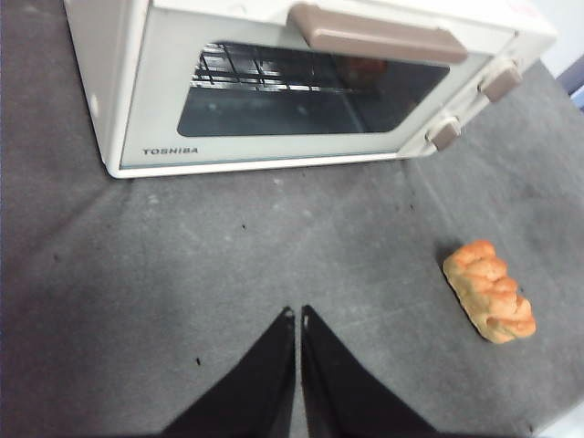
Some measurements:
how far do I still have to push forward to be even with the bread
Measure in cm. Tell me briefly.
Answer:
The bread: 24.6 cm.
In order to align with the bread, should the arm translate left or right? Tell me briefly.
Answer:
Hmm, right.
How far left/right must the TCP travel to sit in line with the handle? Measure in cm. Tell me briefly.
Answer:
Just about 4.5 cm right.
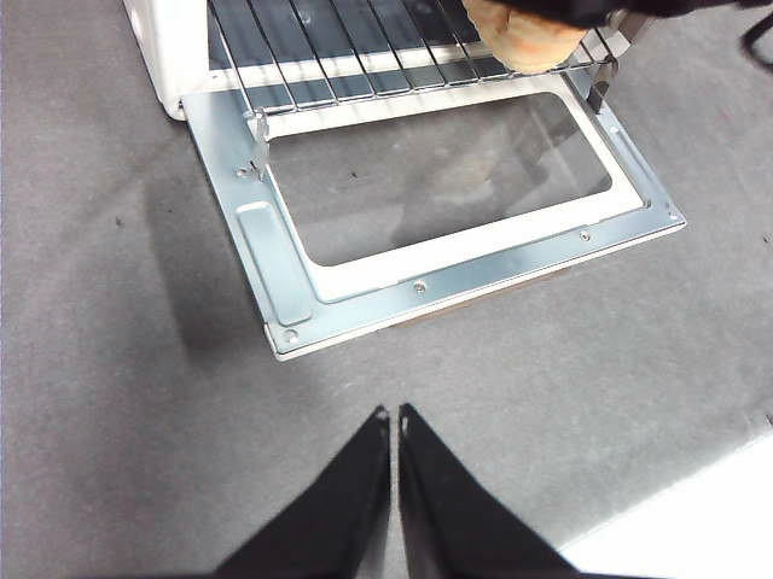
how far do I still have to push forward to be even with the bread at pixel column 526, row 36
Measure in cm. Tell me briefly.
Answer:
The bread at pixel column 526, row 36: 21.1 cm.
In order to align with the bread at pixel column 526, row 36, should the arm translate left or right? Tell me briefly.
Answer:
Hmm, right.
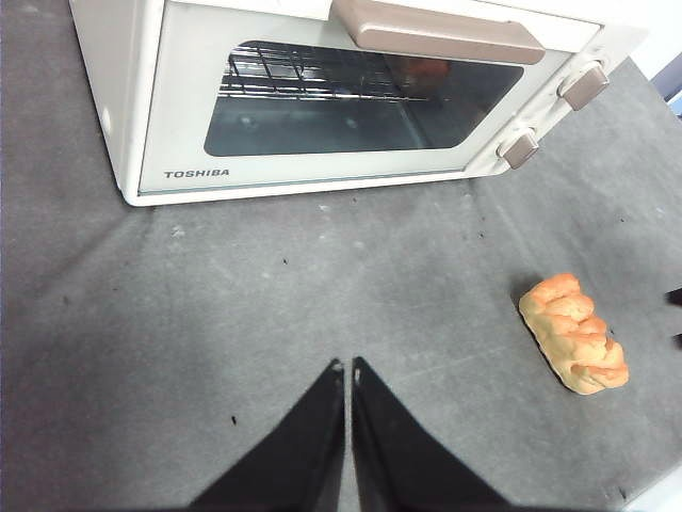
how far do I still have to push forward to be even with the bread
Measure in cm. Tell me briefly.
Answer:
The bread: 24.8 cm.
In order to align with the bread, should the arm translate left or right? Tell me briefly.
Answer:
Hmm, right.
